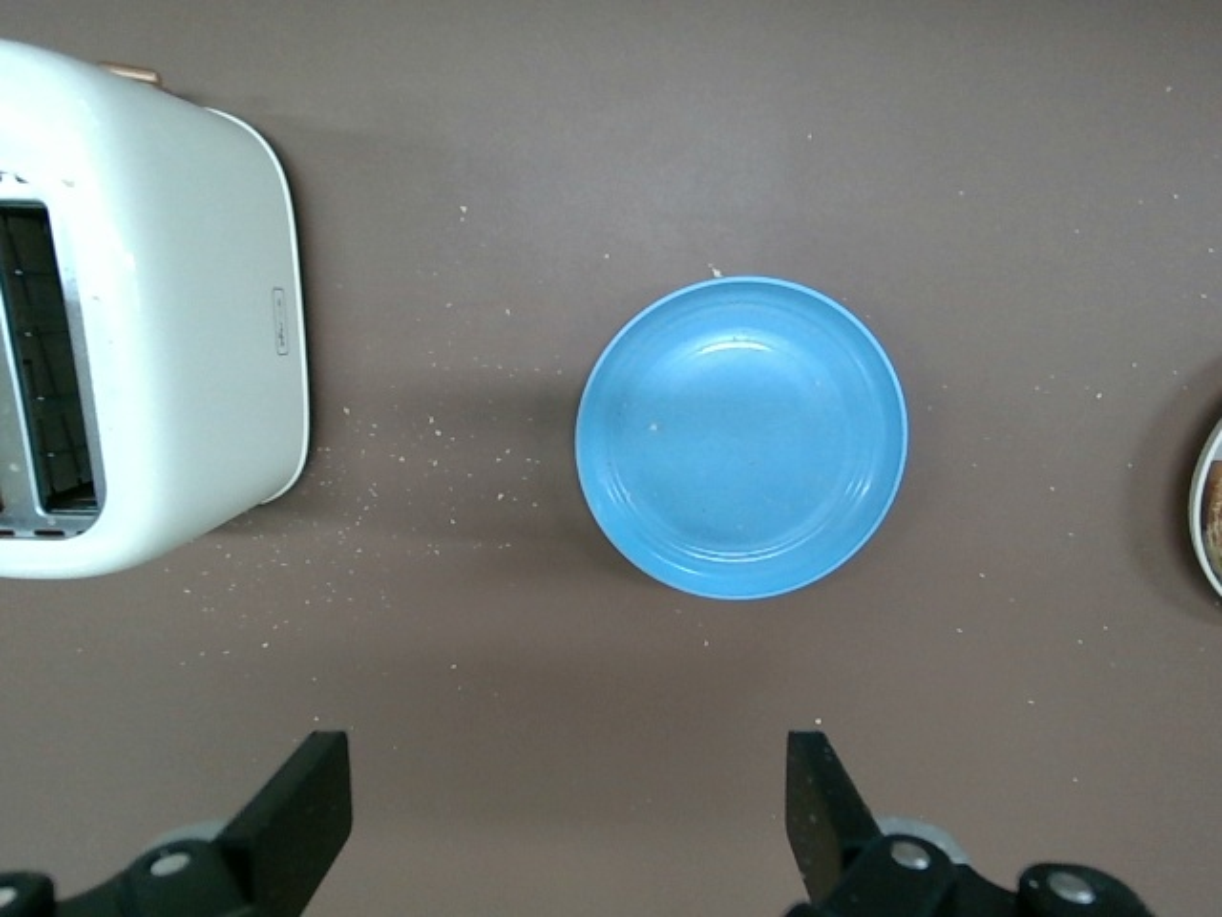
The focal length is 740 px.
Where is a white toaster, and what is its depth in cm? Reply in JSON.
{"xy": [174, 308], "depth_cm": 31.5}
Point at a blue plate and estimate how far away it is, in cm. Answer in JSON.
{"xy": [743, 436], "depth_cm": 46.2}
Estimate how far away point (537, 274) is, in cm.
44.5
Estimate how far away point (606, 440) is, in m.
0.46
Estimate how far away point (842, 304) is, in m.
0.45
